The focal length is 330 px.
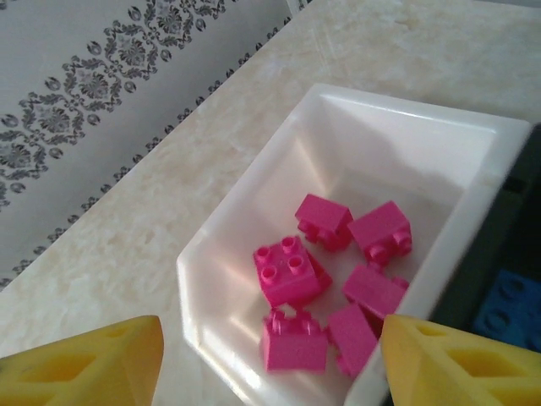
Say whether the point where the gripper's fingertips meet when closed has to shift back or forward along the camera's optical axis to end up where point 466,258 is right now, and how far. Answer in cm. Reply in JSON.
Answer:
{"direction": "forward", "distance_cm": 3.4}

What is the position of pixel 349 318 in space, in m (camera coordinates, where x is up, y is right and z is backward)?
(-0.060, 0.042, -0.177)

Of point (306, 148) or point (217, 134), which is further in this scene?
point (217, 134)

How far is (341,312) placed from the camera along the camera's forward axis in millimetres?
180

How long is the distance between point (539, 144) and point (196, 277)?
0.175 metres

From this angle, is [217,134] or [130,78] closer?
[217,134]

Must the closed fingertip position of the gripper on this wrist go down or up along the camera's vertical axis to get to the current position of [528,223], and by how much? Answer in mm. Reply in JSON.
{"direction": "up", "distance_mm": 28}

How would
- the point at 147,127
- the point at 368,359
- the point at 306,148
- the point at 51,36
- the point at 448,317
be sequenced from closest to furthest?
the point at 448,317 → the point at 368,359 → the point at 306,148 → the point at 51,36 → the point at 147,127

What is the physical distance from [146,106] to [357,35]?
27.1 cm

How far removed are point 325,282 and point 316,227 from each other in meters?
0.035

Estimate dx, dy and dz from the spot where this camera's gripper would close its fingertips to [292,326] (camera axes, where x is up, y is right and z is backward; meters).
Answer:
(-0.029, 0.011, -0.085)

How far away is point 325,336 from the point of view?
17.8 centimetres

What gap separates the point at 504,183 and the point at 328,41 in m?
0.286

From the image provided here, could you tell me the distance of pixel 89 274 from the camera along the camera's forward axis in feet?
1.070

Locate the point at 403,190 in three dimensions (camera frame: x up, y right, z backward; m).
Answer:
(0.011, 0.091, -0.226)

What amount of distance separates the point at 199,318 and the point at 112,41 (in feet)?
1.103

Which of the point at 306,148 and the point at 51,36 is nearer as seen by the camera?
the point at 306,148

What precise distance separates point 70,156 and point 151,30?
0.598 feet

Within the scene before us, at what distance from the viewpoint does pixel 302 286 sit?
18.9 cm

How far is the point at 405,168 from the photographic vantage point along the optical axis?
0.674 ft

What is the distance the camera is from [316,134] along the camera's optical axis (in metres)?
0.219

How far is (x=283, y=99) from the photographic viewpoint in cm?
34.3

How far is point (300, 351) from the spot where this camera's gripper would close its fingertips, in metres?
0.090

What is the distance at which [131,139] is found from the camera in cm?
44.3

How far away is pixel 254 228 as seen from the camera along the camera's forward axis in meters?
0.210

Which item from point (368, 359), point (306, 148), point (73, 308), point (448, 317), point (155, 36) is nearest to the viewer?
point (448, 317)

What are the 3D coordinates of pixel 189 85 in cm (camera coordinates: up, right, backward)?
(16.5, -11.0, -45.3)
